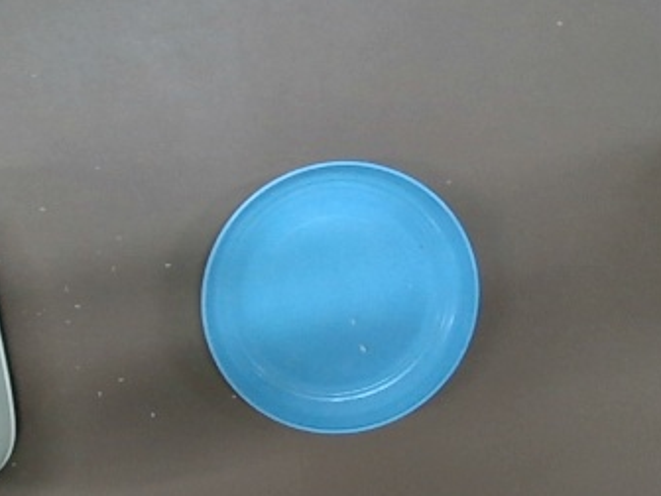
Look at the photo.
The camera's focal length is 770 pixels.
Tell me how far into the scene the spot at pixel (606, 422) sits, measured from the camera. Report lengths in centimeters. Number only.
62.0

I need to know: is the spot at pixel (14, 111) over 91 centimetres from the camera? Return a boolean.
False

So how far away from us is the spot at pixel (52, 191) in this picture? Report lengths in centimeters. Number only.
52.1

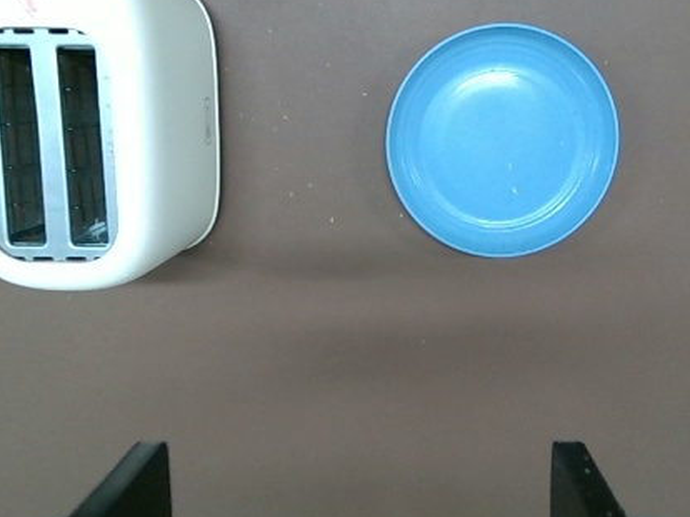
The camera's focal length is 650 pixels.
Tell me how far into the scene the spot at pixel (42, 24) sits, measured from the camera. Report lengths in centimeters. Number only.
40.5

I need to know: is the spot at pixel (425, 175) over 40 centimetres from the camera? Return a boolean.
True

So how far away from us is the spot at pixel (407, 249) in this picture? Report lengths in centimeters. Number only.
58.6

